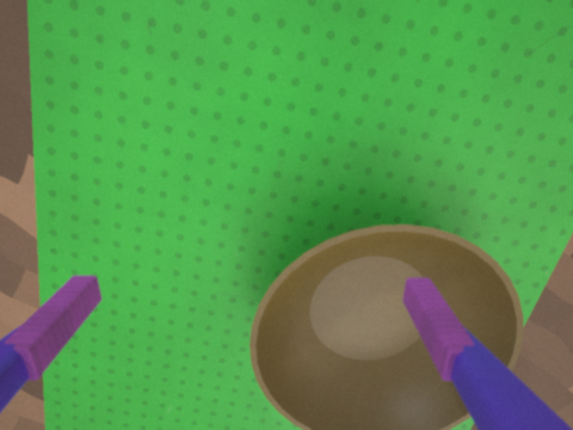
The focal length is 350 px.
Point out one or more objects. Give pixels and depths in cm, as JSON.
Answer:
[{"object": "bowl", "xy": [365, 336], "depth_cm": 19.8}]

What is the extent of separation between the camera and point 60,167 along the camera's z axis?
0.17m

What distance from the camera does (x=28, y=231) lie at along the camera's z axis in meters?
0.18

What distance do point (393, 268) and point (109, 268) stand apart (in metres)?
0.15

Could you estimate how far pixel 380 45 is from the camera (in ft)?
0.50

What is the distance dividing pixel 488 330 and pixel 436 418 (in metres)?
0.06

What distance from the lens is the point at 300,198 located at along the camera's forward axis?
0.17 m

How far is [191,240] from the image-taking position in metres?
0.18

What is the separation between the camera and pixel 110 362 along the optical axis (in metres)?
0.21

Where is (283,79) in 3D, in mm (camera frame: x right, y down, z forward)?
(-1, -60, 156)

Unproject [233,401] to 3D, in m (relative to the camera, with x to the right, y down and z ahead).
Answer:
(-0.033, 0.117, 0.221)

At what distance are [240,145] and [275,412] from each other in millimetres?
169

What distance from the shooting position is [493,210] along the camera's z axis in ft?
0.58

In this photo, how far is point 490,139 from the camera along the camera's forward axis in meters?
0.16
